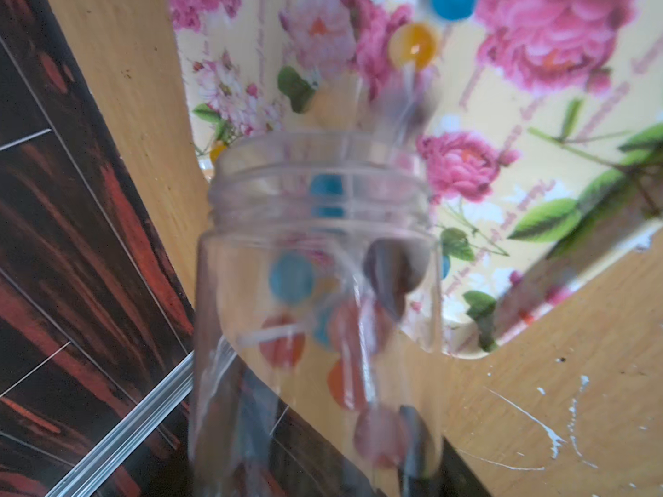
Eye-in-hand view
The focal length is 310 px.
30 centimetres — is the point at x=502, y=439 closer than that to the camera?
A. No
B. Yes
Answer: B. Yes
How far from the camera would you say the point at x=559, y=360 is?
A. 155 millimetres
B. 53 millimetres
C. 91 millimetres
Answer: A. 155 millimetres
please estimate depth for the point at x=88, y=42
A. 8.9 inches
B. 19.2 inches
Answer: A. 8.9 inches
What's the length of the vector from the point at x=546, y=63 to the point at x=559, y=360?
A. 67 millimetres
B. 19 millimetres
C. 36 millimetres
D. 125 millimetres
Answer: D. 125 millimetres
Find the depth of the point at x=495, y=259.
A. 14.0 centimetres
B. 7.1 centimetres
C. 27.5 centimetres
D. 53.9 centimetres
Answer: A. 14.0 centimetres
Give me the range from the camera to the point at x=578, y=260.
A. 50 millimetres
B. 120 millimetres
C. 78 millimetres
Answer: B. 120 millimetres
